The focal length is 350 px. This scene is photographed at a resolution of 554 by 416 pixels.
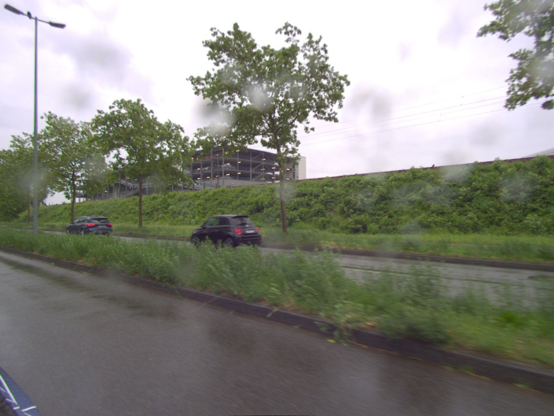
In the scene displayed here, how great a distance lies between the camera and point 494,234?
20769mm

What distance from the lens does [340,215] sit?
1220 inches

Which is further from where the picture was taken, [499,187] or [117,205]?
[117,205]

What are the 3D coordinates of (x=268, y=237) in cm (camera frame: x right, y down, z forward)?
(-32, 115, 1377)

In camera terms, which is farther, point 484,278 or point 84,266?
point 484,278

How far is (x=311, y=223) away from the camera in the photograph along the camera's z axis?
105 feet

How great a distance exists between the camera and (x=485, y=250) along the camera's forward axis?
10.8 metres

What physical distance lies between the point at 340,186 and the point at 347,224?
858 centimetres

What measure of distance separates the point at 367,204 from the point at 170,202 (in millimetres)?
34542

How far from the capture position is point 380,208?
95.5 ft

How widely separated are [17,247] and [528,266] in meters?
18.0

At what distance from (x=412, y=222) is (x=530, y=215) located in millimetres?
6625

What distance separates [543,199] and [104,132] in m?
30.9

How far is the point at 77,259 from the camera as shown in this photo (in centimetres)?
988

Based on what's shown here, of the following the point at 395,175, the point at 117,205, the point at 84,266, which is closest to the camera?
the point at 84,266

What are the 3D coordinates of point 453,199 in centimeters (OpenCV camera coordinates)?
(1330, -59, 2610)

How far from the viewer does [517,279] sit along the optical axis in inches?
390

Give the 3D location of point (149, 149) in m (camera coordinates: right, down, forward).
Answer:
(-9.77, -4.36, 26.41)

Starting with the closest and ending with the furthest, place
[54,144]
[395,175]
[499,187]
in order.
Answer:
[499,187] → [395,175] → [54,144]

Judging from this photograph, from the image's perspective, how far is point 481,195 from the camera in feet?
80.8

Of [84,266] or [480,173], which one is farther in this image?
[480,173]

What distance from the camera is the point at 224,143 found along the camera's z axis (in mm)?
17456

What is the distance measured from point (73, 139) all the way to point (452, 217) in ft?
117
